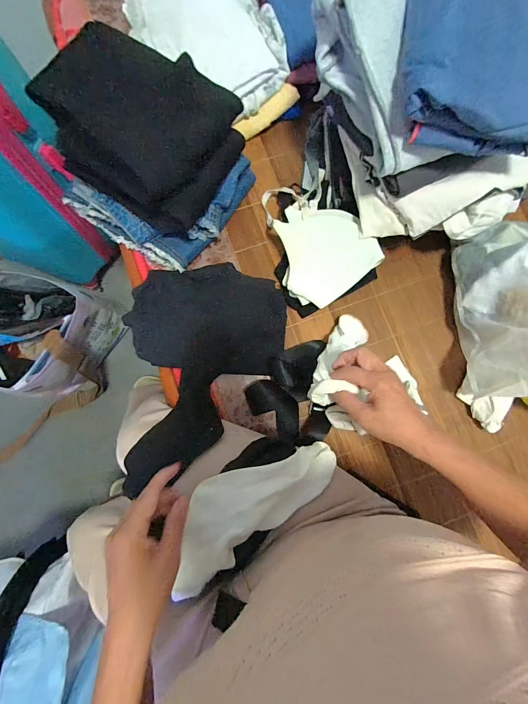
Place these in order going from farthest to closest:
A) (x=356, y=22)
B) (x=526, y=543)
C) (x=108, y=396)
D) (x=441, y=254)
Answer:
(x=108, y=396) > (x=441, y=254) > (x=356, y=22) > (x=526, y=543)

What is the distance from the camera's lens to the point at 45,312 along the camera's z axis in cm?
75.9

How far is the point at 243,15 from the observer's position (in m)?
0.551

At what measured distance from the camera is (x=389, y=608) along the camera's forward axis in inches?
7.95

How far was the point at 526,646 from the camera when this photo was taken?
0.541 ft

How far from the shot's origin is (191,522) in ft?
1.237

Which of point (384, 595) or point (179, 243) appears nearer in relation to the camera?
point (384, 595)

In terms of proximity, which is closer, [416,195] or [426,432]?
[426,432]

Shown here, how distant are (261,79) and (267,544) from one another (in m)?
0.721

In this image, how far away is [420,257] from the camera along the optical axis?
594 millimetres

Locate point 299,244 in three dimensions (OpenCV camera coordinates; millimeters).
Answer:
(58, -176, 527)

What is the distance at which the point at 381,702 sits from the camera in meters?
0.167

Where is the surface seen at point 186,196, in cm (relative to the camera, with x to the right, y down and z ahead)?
(-12.2, -24.4, 50.4)

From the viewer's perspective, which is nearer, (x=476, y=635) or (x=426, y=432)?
(x=476, y=635)

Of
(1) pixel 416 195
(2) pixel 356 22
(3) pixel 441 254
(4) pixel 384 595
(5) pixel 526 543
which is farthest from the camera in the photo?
(3) pixel 441 254

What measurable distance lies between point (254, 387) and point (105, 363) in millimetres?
655

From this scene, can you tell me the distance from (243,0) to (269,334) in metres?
0.576

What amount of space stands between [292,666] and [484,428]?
0.488 metres

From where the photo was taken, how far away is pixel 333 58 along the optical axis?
41.9cm

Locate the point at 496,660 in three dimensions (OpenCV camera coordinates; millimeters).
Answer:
(118, 156, 163)

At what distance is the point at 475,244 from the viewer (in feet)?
1.778

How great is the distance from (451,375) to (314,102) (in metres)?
0.544

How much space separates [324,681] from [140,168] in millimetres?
596
